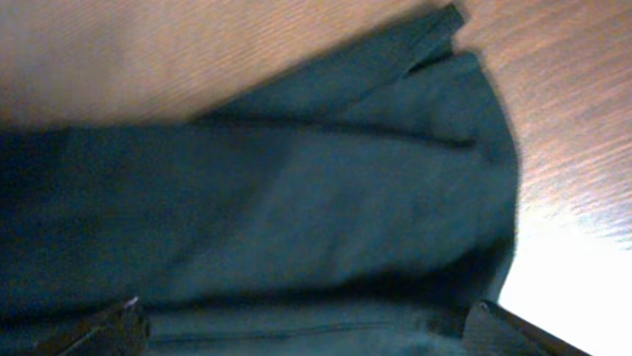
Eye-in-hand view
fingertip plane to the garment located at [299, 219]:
4.6 inches
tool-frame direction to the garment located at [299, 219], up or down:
down
